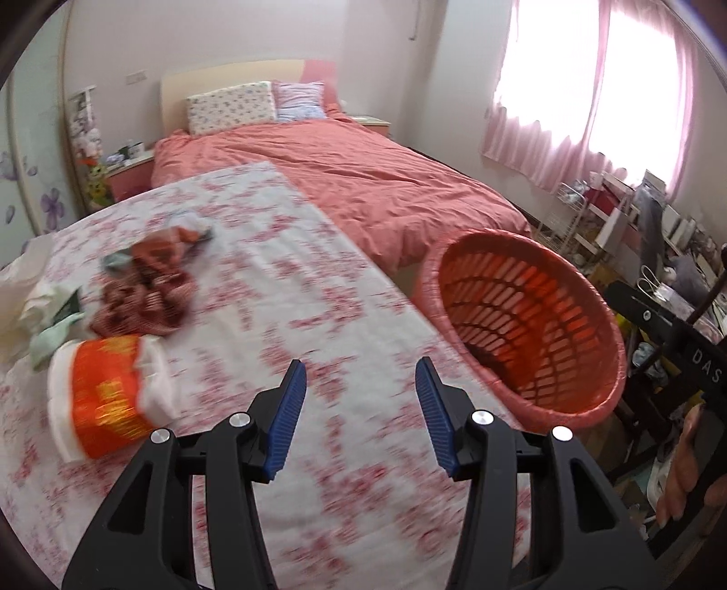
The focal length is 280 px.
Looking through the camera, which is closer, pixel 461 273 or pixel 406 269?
pixel 461 273

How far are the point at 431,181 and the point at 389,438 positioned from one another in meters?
1.172

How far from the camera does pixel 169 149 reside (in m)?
1.285

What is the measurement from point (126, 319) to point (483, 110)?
2.895m

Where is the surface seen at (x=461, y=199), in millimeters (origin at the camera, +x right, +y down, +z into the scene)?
(391, -382, 1012)

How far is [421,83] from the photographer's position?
241.0 centimetres

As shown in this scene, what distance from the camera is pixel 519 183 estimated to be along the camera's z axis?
207.1 cm

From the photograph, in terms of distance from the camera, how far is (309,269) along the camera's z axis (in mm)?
237

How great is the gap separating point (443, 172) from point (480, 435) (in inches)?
55.20

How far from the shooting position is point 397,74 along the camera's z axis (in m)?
2.228

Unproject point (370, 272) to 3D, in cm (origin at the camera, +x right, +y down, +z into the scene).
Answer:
(0.7, -2.1, 24.4)

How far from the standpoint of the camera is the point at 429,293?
0.248m

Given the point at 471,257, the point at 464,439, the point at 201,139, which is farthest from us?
the point at 201,139

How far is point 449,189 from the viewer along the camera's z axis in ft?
3.469

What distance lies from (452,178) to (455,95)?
1881mm

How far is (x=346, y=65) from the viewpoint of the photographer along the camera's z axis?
6.340 feet

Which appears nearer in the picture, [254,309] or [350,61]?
[254,309]

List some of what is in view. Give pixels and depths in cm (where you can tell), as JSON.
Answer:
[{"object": "red-brown crumpled wrapper", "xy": [149, 291], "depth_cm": 15.8}, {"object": "salmon cover", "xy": [373, 182], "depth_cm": 103.1}, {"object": "wire rack", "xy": [564, 215]}, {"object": "orange slatted trash basket", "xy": [527, 327], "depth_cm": 39.6}, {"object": "floral tablecloth", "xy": [281, 318], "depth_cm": 19.7}]
